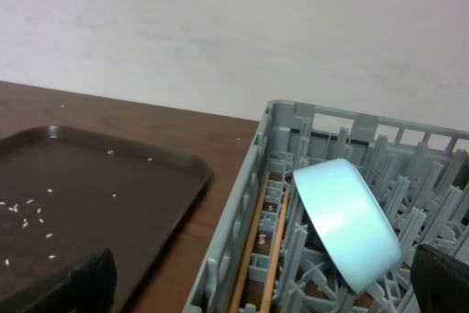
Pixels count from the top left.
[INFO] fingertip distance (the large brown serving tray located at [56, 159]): 43cm
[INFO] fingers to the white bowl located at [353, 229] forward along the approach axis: 10cm
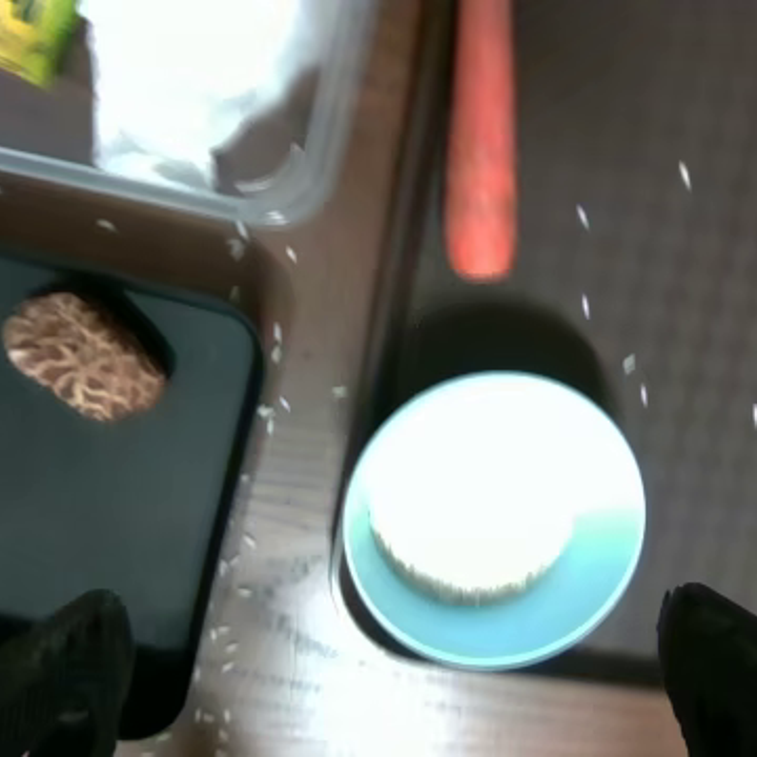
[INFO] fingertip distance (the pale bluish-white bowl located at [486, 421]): 20cm
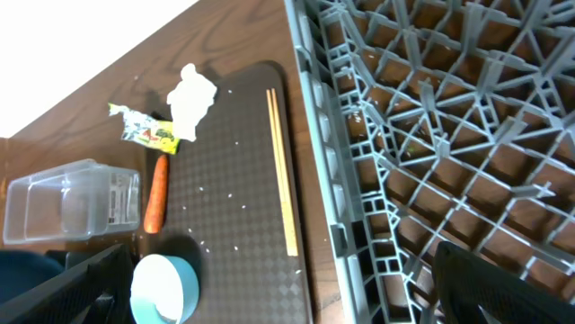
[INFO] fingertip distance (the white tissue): 45cm
